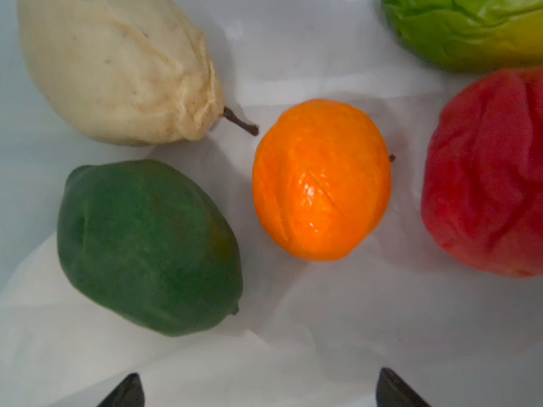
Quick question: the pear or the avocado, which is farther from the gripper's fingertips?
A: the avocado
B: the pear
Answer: B
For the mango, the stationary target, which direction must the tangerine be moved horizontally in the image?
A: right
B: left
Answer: A
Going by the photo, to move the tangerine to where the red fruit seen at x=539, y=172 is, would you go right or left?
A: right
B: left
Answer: A
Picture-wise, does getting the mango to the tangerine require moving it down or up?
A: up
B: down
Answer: B
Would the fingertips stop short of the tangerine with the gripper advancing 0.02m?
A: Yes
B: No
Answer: A
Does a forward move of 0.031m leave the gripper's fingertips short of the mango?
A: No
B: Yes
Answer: B
